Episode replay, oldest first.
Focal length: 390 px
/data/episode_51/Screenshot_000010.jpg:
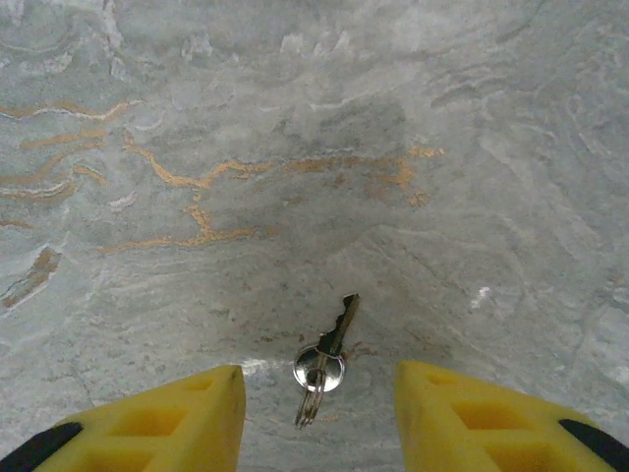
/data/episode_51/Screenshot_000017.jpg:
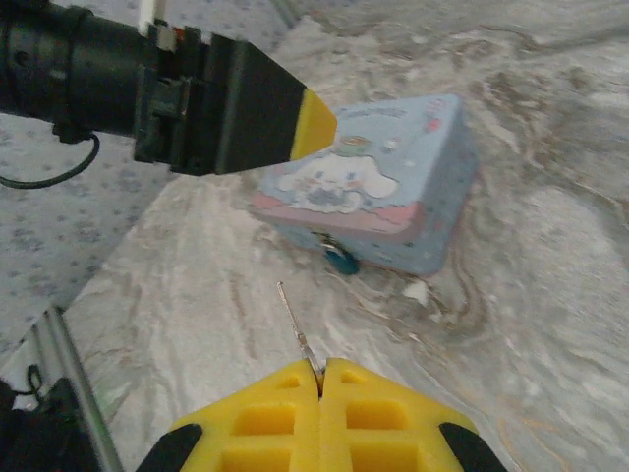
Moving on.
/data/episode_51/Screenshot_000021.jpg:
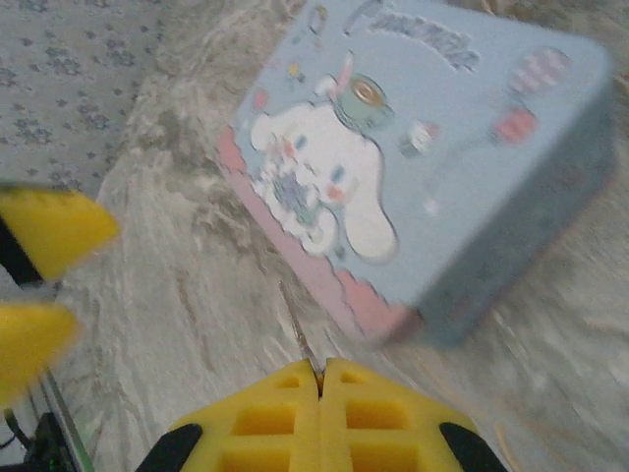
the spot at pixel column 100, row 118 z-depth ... 628 mm
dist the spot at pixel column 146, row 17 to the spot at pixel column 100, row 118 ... 188 mm
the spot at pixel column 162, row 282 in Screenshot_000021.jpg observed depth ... 392 mm
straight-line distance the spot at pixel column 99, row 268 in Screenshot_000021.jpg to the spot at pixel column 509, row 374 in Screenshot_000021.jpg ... 509 mm
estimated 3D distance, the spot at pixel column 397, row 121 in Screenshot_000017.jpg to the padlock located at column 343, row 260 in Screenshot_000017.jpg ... 125 mm
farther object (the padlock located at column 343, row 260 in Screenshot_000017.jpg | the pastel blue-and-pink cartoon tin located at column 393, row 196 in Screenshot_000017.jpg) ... The padlock
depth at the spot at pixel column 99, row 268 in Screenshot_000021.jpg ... 512 mm
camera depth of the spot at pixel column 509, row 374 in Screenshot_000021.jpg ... 173 mm
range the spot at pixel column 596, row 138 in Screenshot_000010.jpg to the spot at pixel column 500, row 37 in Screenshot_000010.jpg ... 33 mm
